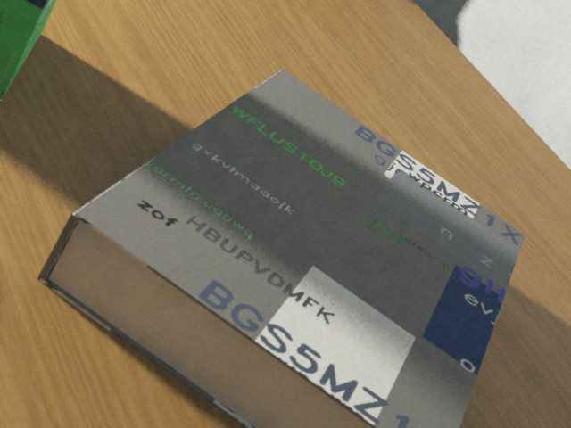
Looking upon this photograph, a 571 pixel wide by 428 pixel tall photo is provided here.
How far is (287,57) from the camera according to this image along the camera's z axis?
56.9 cm

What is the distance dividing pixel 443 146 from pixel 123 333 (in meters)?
0.299

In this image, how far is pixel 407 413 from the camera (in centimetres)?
31.8

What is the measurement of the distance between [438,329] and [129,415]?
0.116 m

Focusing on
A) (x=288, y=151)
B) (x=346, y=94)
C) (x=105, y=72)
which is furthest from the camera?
(x=346, y=94)

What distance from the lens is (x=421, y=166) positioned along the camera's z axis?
1.543 feet

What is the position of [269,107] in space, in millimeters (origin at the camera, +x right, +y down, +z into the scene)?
(-6, -43, 438)

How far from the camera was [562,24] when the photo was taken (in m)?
0.738

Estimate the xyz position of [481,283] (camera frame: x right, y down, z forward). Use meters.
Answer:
(0.074, 0.026, 0.410)

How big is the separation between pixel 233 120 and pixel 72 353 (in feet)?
0.442

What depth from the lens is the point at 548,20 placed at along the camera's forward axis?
748mm

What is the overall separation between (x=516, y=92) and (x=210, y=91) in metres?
0.338

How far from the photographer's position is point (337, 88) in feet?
1.869

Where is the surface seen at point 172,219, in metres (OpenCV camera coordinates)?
(-0.035, 0.002, 0.335)

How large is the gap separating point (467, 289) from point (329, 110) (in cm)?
11.0

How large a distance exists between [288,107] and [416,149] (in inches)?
5.10

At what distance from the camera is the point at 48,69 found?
42.9cm

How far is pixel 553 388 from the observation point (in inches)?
17.06

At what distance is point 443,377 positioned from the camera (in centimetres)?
34.3

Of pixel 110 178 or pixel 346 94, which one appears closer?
pixel 110 178

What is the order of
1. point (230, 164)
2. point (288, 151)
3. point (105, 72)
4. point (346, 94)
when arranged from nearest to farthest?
point (230, 164) → point (288, 151) → point (105, 72) → point (346, 94)

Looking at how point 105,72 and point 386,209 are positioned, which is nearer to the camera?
point 386,209

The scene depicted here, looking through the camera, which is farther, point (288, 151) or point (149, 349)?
point (288, 151)
